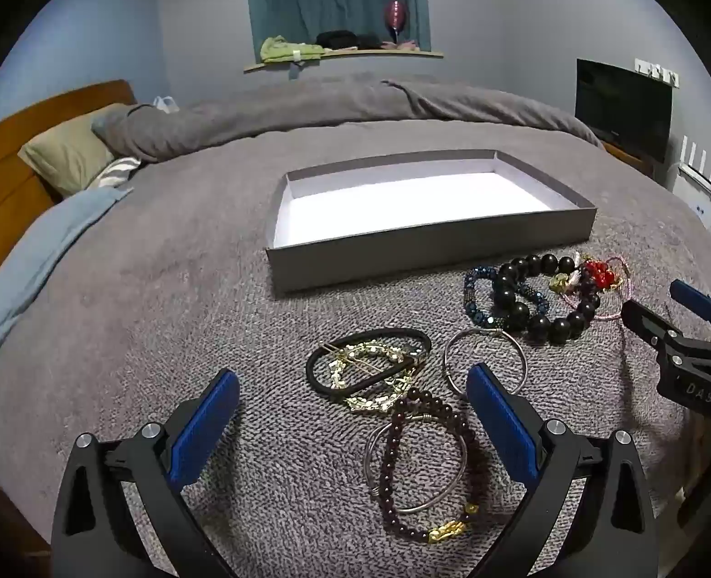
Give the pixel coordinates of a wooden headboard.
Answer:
(15, 140)

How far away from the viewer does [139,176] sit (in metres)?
0.646

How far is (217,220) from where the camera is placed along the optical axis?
0.311 meters

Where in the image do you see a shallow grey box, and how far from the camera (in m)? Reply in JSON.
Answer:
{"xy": [398, 258], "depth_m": 0.185}

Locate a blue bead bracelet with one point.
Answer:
[478, 293]

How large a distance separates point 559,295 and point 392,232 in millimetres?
127

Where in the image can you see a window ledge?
[344, 53]

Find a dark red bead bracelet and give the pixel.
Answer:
(426, 468)

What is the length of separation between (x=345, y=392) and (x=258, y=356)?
0.054 meters

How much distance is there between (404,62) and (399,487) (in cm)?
257.8

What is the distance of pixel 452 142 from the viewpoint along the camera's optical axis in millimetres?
492

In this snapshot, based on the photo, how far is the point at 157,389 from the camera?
0.394 ft

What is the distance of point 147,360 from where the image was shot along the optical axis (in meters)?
0.138

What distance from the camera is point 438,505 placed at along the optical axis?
91 mm

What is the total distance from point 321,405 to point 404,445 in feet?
0.139

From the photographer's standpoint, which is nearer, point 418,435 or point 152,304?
point 418,435

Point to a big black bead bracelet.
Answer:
[540,304]

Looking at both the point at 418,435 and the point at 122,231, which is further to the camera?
the point at 122,231

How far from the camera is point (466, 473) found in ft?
0.324

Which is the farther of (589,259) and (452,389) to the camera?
(589,259)

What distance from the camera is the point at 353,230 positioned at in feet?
0.835

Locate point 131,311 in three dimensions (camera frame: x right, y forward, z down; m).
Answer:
(-0.200, 0.191, 0.020)

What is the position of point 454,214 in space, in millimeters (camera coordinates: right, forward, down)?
(98, 260, -74)
